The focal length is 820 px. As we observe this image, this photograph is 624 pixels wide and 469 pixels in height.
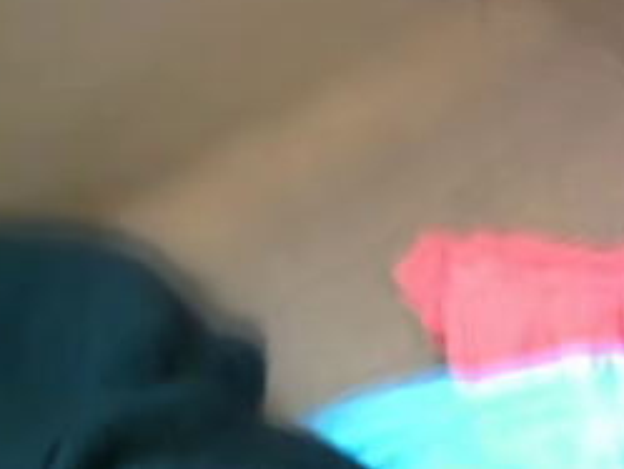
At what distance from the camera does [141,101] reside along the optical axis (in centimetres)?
65.7

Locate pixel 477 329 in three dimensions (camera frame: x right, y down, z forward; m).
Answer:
(0.107, 0.065, 0.592)

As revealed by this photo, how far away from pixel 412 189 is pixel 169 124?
0.679 ft

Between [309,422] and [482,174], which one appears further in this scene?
[482,174]

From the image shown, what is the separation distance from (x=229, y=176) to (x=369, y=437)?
0.891 feet

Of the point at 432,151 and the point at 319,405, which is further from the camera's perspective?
the point at 432,151

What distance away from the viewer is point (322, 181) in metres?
0.717

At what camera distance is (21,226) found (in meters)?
0.666

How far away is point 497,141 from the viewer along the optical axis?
2.334 ft

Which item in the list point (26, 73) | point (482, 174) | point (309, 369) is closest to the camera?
point (26, 73)

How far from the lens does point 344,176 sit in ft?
2.349

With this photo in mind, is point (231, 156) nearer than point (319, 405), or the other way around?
point (319, 405)

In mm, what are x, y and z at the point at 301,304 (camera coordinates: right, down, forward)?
(-10, 55, 658)

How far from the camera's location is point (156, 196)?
736 millimetres

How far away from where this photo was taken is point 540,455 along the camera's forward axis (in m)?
0.543

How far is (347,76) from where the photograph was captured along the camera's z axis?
773mm

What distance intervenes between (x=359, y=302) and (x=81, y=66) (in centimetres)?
27.8

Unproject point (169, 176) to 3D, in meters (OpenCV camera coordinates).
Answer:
(-0.131, -0.053, 0.742)

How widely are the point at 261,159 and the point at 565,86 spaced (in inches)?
9.81

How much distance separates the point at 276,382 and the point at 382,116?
0.258 meters

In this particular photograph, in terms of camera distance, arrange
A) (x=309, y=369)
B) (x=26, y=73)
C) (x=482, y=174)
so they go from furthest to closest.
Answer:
(x=482, y=174), (x=309, y=369), (x=26, y=73)

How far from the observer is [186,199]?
0.728 metres
